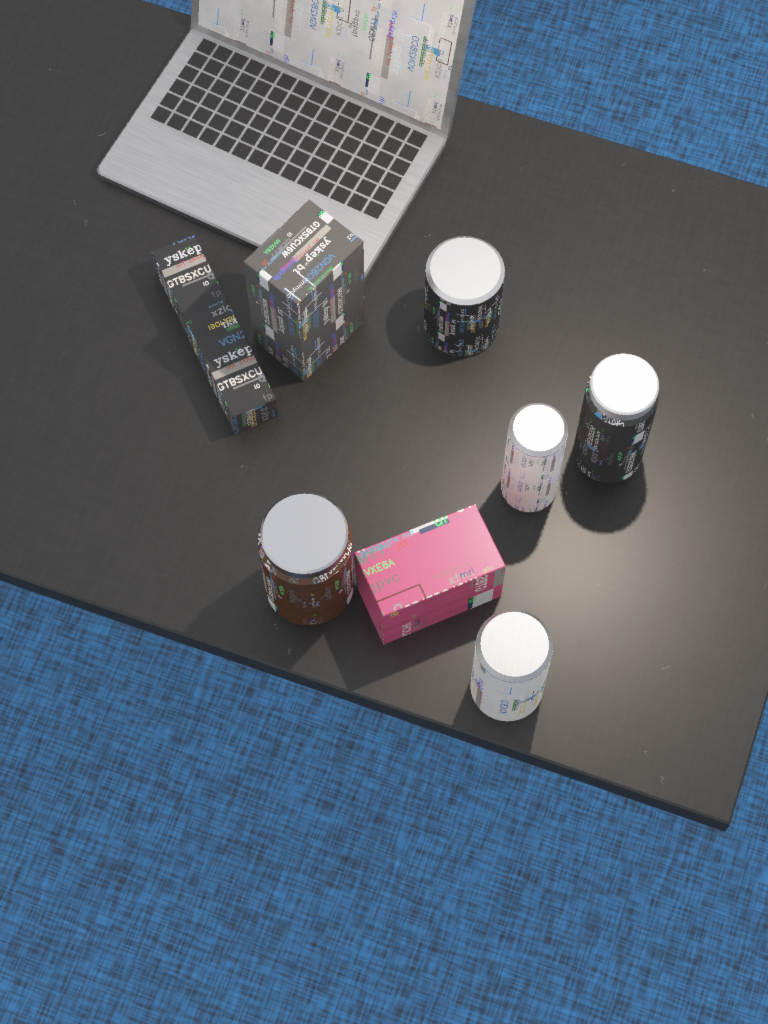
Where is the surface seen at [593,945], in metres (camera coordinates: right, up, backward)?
(0.272, -0.563, -2.503)

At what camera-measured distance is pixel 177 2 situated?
121.56 inches

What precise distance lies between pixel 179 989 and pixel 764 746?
0.843 metres

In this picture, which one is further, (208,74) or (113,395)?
(208,74)

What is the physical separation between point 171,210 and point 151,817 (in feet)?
3.121

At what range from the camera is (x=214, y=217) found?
1933 millimetres

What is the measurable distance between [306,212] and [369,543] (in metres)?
0.313

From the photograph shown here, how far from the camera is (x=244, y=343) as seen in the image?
1.847 m

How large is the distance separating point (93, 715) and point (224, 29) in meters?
1.024

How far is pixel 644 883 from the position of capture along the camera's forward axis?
2534 mm

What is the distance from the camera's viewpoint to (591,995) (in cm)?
247.8

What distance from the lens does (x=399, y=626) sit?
5.712ft

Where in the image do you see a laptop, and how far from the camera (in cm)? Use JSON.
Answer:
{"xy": [298, 114], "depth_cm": 197.9}

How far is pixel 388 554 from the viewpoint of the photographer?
1.720 metres

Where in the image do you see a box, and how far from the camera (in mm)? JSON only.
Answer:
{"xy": [215, 334], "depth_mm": 1850}

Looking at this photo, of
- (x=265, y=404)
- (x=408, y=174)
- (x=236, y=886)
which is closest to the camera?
(x=265, y=404)

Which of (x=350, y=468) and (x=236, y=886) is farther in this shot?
(x=236, y=886)

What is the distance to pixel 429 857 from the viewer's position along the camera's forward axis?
8.359ft

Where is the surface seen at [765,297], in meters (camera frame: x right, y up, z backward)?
(0.378, 0.213, -1.910)
